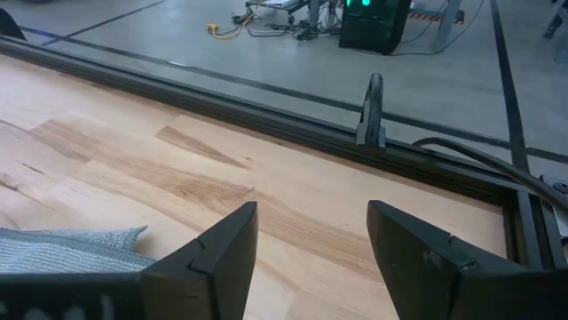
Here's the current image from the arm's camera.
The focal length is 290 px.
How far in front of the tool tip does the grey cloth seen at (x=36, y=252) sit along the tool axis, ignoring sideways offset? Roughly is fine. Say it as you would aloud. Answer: Four centimetres
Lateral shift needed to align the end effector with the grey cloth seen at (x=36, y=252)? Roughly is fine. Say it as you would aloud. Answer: Sixteen centimetres left
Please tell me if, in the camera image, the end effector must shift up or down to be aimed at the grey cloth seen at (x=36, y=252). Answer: Down
